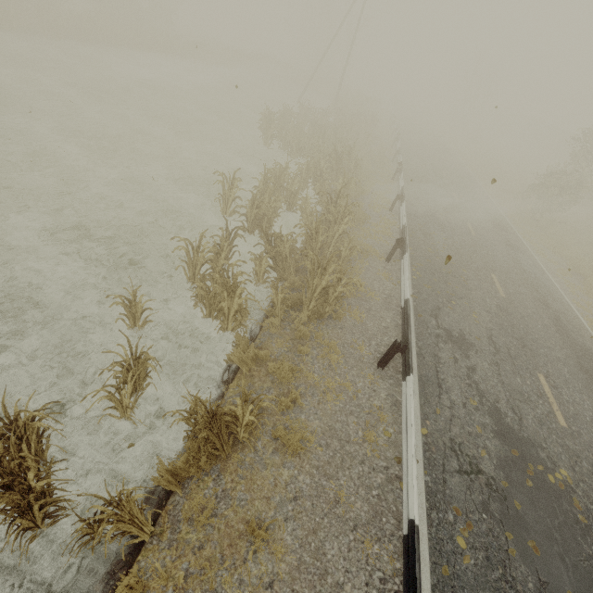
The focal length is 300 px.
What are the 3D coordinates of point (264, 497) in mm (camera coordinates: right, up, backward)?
(-481, -3021, -4465)

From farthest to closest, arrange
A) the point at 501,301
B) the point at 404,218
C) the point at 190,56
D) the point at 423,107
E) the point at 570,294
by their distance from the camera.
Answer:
1. the point at 423,107
2. the point at 190,56
3. the point at 570,294
4. the point at 404,218
5. the point at 501,301

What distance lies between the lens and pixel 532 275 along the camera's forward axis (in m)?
13.1

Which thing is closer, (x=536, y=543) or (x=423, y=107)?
(x=536, y=543)

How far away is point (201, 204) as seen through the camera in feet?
37.3

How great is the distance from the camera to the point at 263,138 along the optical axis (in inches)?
677

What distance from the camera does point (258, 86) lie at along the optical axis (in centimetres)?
3231

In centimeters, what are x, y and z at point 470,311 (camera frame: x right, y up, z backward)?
(552, -49, -941)

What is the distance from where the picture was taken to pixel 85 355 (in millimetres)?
5801

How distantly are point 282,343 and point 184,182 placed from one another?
909cm

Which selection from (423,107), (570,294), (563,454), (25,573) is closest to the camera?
(25,573)

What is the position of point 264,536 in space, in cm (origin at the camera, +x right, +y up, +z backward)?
(-43, -326, -402)

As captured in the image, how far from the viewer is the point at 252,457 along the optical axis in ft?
15.8

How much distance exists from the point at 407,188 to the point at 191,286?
15.0 m

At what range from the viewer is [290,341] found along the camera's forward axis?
684 cm

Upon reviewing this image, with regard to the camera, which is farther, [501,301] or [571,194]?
[571,194]

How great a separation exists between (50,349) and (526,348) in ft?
39.0

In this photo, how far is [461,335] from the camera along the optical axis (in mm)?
8391

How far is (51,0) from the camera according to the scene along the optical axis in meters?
23.8

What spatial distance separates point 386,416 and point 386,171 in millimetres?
17894

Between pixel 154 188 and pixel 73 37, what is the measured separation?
81.3ft

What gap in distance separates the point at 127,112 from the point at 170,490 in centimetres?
1875

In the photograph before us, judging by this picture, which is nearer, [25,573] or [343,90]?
[25,573]
